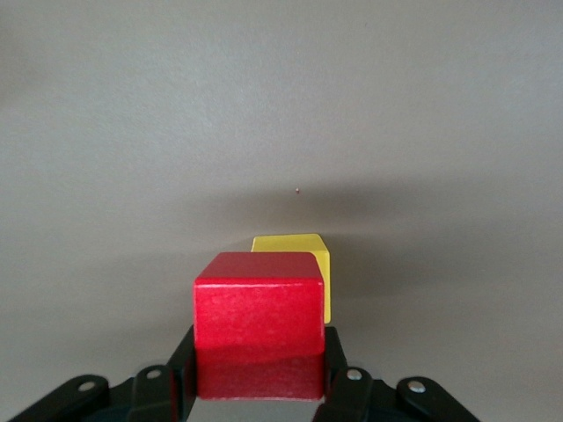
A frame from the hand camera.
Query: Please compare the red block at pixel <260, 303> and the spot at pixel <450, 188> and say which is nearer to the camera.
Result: The red block at pixel <260, 303>, I think.
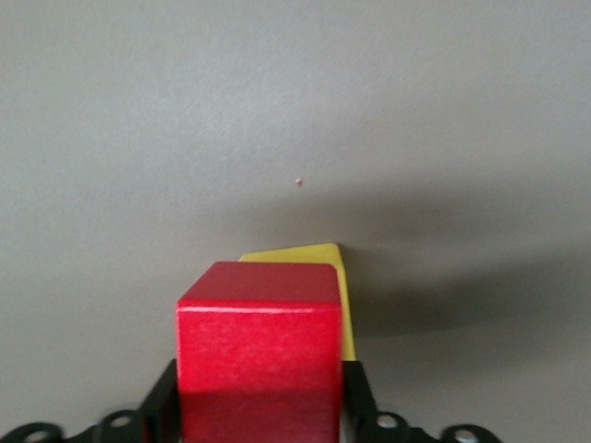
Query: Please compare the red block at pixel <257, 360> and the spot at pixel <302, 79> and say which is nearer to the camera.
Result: The red block at pixel <257, 360>, I think.
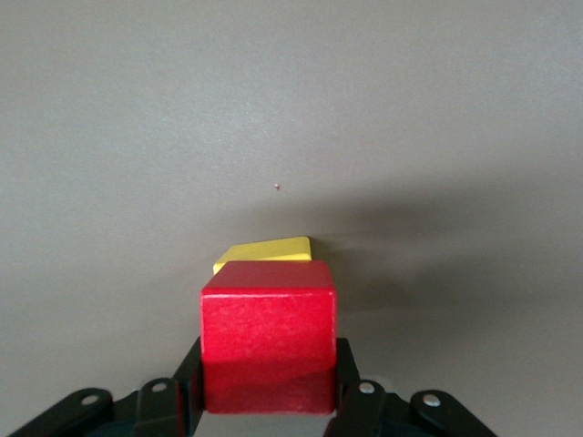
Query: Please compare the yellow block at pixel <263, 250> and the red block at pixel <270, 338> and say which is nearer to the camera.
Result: The red block, I think.
